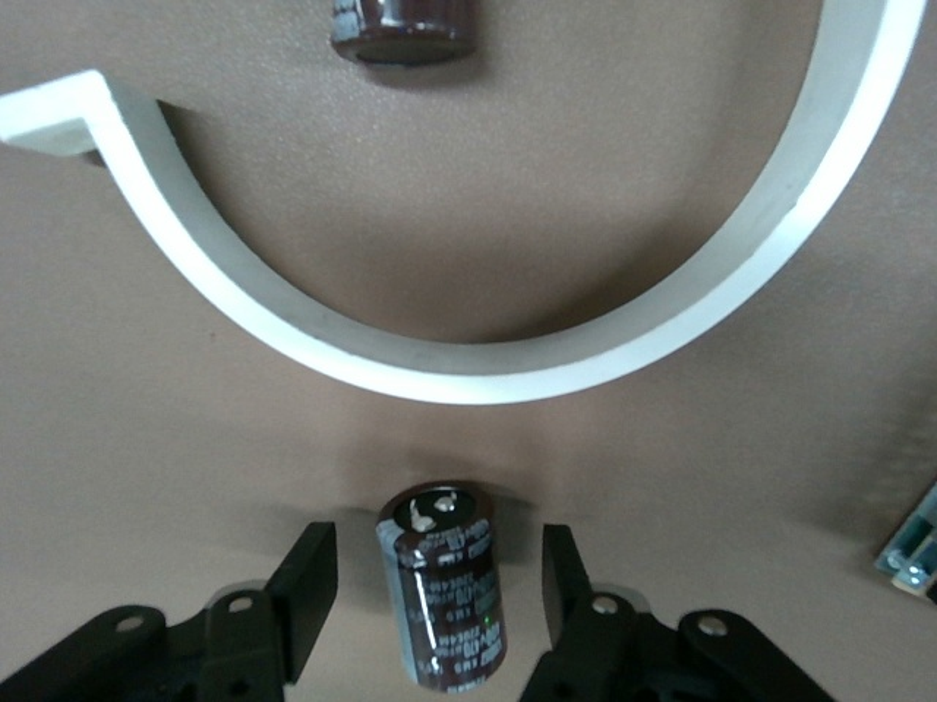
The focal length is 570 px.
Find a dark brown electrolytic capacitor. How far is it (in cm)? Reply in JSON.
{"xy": [375, 32], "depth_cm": 10.2}
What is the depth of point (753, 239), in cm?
11.8
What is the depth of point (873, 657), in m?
0.171
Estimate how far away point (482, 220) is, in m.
0.137
